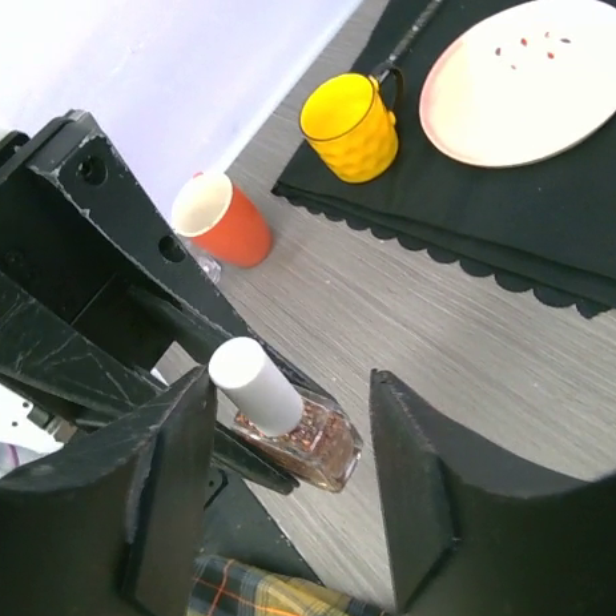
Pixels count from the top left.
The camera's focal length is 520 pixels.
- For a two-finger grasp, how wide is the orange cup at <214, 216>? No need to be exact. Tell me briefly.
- From the image, the width of the orange cup at <214, 216> is estimated at 3 inches.
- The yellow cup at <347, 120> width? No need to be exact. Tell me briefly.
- The width across the yellow cup at <347, 120> works out to 4 inches.
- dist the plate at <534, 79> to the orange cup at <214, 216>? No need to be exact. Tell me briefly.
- From the plate at <534, 79> to the orange cup at <214, 216> it is 14 inches.
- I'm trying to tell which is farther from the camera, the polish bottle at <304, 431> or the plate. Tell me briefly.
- For the polish bottle at <304, 431> versus the plate, the deeper object is the plate.
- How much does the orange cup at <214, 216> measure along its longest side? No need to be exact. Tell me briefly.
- The overall length of the orange cup at <214, 216> works out to 5 inches.
